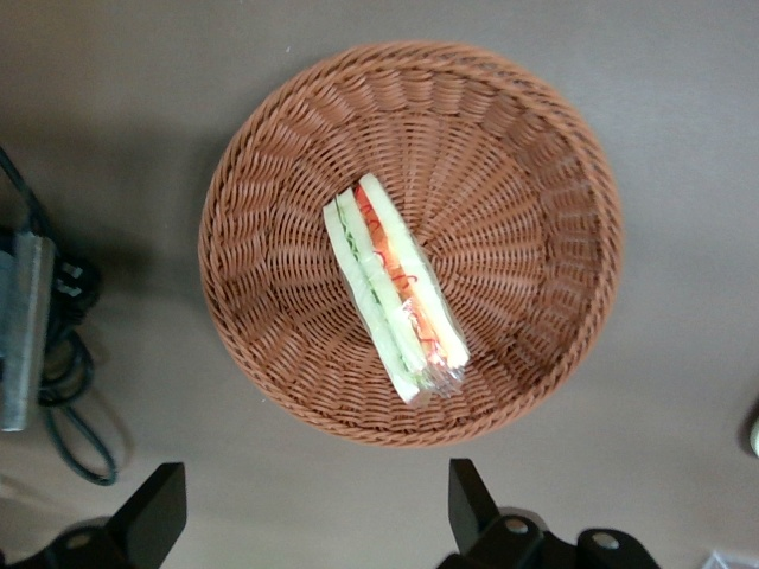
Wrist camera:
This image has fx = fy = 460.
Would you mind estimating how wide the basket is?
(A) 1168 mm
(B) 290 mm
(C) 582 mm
B

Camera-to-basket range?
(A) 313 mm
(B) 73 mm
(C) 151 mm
A

